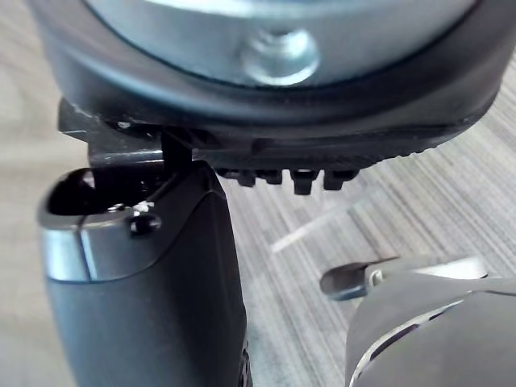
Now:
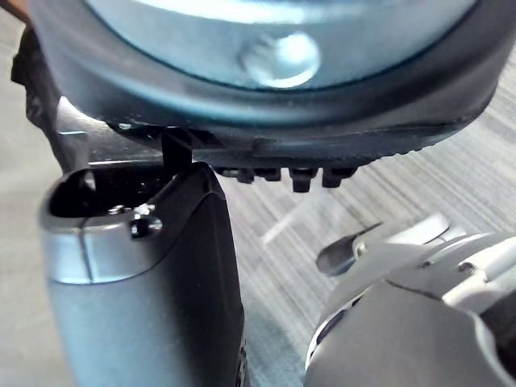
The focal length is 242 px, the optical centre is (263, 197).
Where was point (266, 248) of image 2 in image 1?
[273, 258]
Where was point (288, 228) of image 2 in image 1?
[299, 241]
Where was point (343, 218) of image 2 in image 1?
[357, 242]
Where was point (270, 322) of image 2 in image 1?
[263, 333]
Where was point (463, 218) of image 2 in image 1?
[492, 270]
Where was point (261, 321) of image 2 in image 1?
[254, 330]
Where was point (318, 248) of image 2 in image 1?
[325, 268]
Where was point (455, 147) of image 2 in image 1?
[497, 190]
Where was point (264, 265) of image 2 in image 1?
[268, 274]
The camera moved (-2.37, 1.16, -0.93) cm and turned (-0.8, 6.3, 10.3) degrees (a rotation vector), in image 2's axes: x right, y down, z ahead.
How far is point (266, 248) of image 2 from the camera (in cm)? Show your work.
Match in image 1: (273, 258)
Lens distortion: small
With the camera's turn undone = (273, 258) rotated by (0.8, -6.3, -10.3) degrees = (257, 254)
Disparity in x = 257 - 266 = -9 px, too small to triangulate
Estimated depth ≈ 60.9 cm
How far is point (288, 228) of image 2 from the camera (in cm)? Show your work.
Match in image 1: (299, 241)
Lens distortion: small
With the camera's turn undone = (299, 241) rotated by (0.8, -6.3, -10.3) degrees = (279, 232)
Disparity in x = 279 - 288 = -9 px, too small to triangulate
Estimated depth ≈ 60.0 cm
